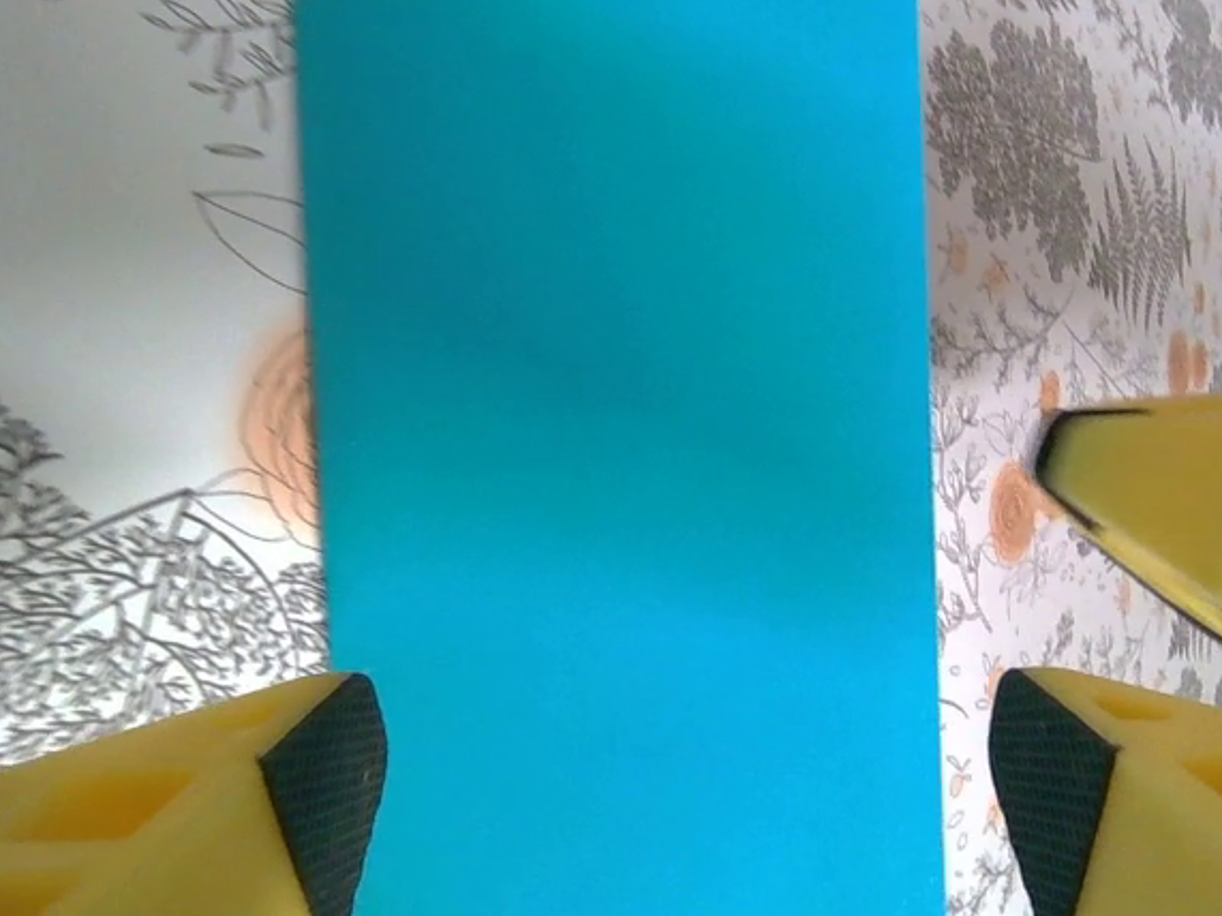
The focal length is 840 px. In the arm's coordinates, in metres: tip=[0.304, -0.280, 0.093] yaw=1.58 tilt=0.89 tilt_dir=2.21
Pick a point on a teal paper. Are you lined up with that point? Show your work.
Teal paper: pixel (613, 178)
Going straight down, the gripper lands at: (411, 616)
Offset right in the image ~ 0.020 m
Offset up in the image ~ 0.072 m
Image right, in the arm's axes = (cos(yaw), sin(yaw)) = (cos(1.58), sin(1.58)) = (-0.009, 1.000)
Image up, in the arm's axes = (-sin(yaw), cos(yaw)) = (-1.000, -0.009)
Move = offset right * image right + offset up * image up = 0.020 * (-0.009, 1.000) + 0.072 * (-1.000, -0.009) = (-0.072, 0.019) m
New position = tip + move = (0.304, -0.280) + (-0.072, 0.019) = (0.232, -0.261) m
Distance to move = sqrt((-0.072)**2 + 0.019**2) = 0.074 m
Lined up (within 0.02 m)? 0.074 >= 0.02, so no
